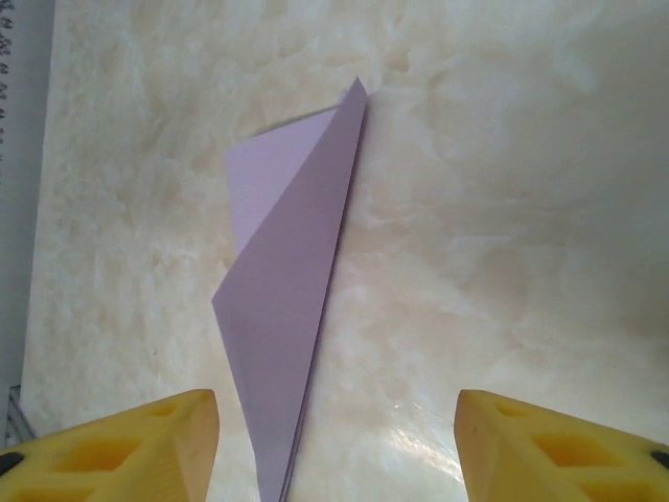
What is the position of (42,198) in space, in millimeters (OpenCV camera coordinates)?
(-385, -75, 535)

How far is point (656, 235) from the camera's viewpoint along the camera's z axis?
0.110m

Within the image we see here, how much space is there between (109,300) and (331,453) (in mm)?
277

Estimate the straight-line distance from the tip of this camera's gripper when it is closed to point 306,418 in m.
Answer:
0.112

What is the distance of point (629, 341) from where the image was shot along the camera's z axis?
113mm

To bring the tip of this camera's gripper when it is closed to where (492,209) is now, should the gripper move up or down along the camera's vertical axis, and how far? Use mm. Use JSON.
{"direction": "up", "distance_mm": 51}

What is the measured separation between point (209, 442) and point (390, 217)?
0.110m

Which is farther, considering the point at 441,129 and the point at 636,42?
the point at 441,129

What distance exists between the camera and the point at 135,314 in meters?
0.330

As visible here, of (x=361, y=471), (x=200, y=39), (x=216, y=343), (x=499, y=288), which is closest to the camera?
(x=499, y=288)

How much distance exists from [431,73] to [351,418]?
0.477 ft

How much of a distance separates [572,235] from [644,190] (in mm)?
21

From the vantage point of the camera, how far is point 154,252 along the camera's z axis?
0.311 metres

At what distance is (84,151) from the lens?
431mm

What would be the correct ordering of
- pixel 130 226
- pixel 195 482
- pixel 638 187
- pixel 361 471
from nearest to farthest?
pixel 195 482, pixel 638 187, pixel 361 471, pixel 130 226

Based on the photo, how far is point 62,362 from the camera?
1.482 ft

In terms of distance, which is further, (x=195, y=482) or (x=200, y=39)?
(x=200, y=39)

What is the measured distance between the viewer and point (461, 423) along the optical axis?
3.56 inches

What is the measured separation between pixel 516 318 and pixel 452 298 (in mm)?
23

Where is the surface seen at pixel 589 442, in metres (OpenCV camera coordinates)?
(0.043, 0.032, 0.069)

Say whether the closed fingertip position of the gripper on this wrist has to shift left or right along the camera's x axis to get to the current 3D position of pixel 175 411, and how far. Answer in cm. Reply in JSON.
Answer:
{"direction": "left", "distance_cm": 3.1}

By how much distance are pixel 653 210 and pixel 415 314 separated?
0.082m

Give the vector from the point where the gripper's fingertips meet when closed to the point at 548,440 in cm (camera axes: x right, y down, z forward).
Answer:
(3.7, -0.3, -2.2)

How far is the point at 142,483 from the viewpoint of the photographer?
60 millimetres

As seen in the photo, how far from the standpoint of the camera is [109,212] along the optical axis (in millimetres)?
377

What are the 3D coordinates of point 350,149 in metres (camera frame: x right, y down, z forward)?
(0.007, -0.046, 0.176)

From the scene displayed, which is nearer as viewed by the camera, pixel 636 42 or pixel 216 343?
pixel 636 42
